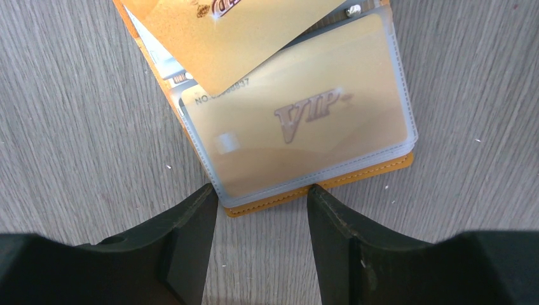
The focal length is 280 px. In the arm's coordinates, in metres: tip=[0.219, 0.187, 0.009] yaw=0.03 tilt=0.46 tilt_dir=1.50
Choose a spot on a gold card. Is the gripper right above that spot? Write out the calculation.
Gold card: at (309, 114)
Spot straight below the gripper: (260, 189)
Offset right in the image ≈ 0.020 m
Offset up in the image ≈ 0.046 m
Image right, in the arm's axes = (cos(yaw), sin(yaw)) = (cos(0.03), sin(0.03)) = (1.000, 0.030)
Image up, in the arm's axes = (-sin(yaw), cos(yaw)) = (-0.030, 1.000)
Move = offset right * image right + offset up * image up = 0.020 * (1.000, 0.030) + 0.046 * (-0.030, 1.000) = (0.019, 0.047) m
Goal = tip + move = (0.219, 0.187) + (0.019, 0.047) = (0.238, 0.234) m
Length of the move = sqrt(0.019^2 + 0.047^2) = 0.051 m
Lined up (within 0.02 m)? 0.051 >= 0.02, so no
